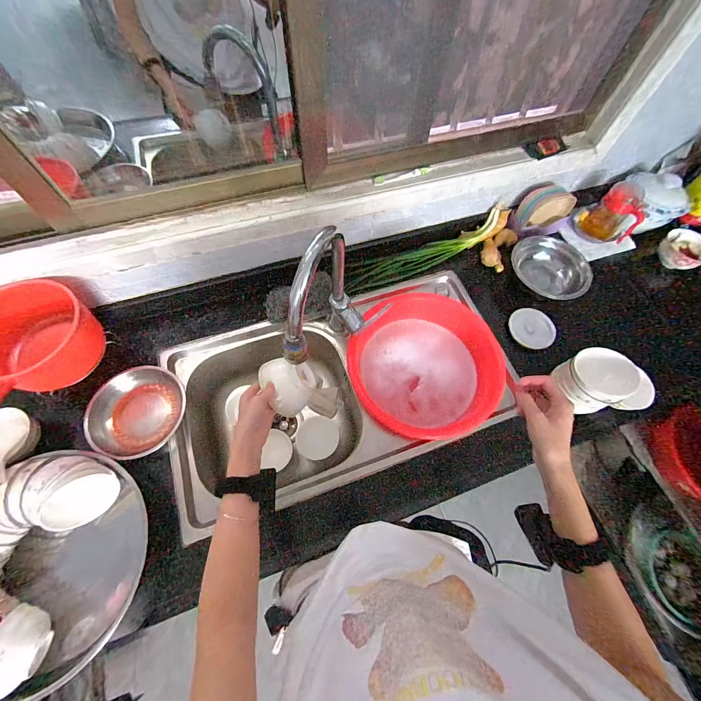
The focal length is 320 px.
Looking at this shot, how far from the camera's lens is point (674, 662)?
1.07 metres

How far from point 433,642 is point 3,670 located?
597 millimetres

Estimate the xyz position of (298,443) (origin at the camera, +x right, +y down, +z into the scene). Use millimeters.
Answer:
(-130, 230, 794)

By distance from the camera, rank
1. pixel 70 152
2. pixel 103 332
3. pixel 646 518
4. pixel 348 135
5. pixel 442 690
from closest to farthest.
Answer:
pixel 442 690
pixel 103 332
pixel 348 135
pixel 70 152
pixel 646 518

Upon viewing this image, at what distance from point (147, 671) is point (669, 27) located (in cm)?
222.9

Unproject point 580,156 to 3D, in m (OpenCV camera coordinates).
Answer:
(0.588, -0.497, 0.817)

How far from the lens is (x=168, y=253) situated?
63.4 cm

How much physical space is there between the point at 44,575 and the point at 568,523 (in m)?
0.84

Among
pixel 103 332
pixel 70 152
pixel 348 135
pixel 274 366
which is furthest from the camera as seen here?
pixel 70 152

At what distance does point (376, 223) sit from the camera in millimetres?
762

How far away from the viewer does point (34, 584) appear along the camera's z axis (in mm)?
543

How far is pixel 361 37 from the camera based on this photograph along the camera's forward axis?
60.6 cm

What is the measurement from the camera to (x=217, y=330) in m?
0.77

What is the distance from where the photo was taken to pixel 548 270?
83.2 centimetres

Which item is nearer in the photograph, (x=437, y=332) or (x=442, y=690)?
(x=442, y=690)

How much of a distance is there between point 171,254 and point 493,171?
0.75 metres

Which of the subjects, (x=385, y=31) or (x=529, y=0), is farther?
(x=529, y=0)

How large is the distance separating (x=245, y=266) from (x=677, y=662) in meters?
1.84

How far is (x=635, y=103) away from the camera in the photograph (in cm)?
72.5

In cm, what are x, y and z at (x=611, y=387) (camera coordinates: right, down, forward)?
(50.3, 7.1, 61.5)

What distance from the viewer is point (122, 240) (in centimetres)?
59.1

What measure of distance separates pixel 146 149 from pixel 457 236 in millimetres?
994

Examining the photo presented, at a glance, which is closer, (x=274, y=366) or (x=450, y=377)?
(x=274, y=366)
